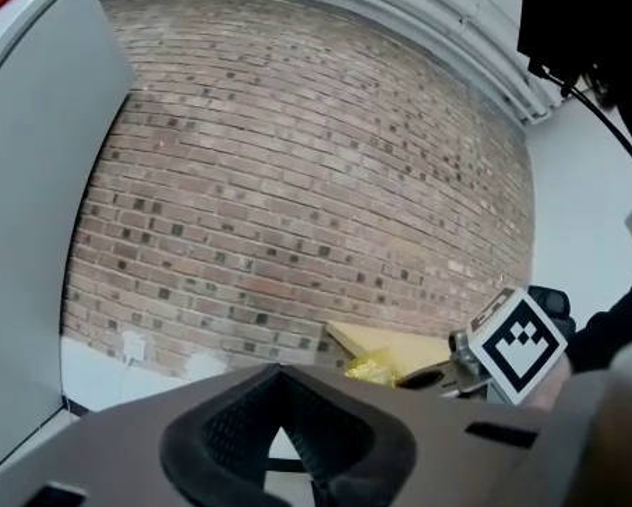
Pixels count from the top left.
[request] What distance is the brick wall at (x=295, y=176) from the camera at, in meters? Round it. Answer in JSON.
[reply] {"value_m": 0.77}
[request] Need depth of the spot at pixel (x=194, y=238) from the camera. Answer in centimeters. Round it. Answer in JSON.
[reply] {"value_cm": 65}
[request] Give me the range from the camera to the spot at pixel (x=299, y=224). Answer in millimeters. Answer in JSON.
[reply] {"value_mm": 766}
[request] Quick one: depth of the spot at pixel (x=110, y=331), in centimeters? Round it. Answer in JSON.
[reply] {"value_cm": 53}
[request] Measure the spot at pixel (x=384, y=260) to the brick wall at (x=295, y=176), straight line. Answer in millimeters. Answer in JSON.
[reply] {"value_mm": 487}
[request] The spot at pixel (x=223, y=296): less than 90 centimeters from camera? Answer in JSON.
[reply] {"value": true}
